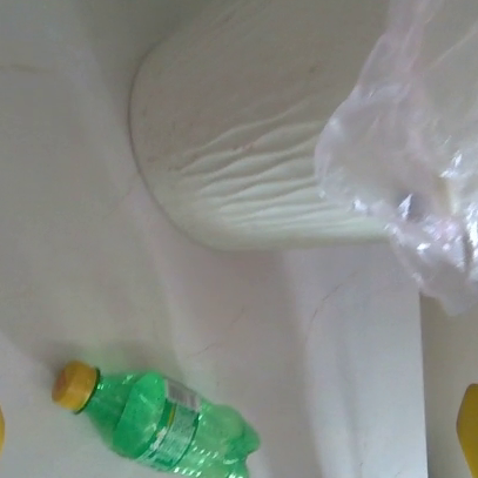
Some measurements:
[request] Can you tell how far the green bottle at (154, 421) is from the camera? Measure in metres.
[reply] about 0.303 m
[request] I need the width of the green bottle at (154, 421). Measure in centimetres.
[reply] about 5.5 cm
